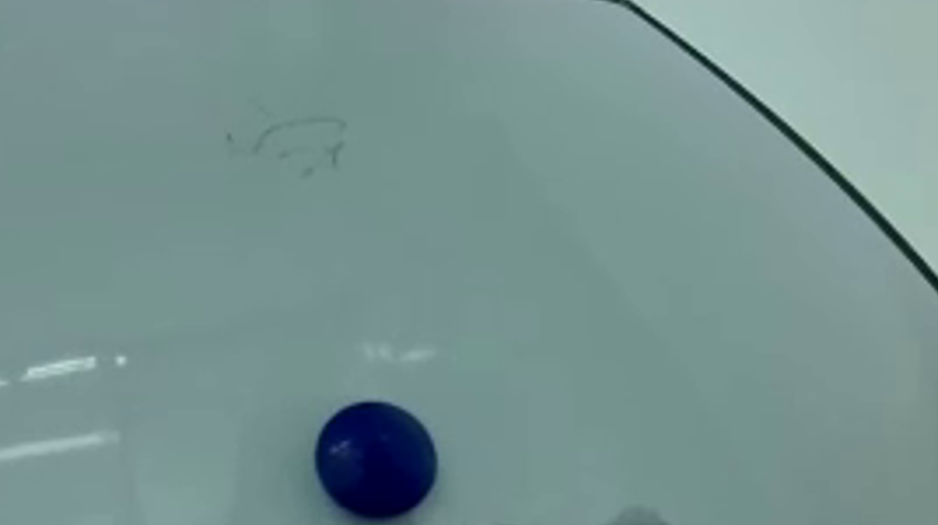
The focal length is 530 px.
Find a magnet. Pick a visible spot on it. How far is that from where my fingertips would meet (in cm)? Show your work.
Where the fingertips would meet: at (432, 521), depth: about 11.0 cm
Magnet: at (372, 460), depth: about 12.0 cm
Forward = object depth - fingertip depth = 12.0 - 11.0 = 1.0 cm
Right of the fingertips: about -1.3 cm
Down from the fingertips: about -1.1 cm
Total distance = sqrt(forward^2 + right^2 + down^2) = sqrt(1.0^2 + (-1.3)^2 + (-1.1)^2) = 2.0 cm
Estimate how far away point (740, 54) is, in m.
0.832
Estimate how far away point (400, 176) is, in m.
0.210
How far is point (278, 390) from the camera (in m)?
0.136
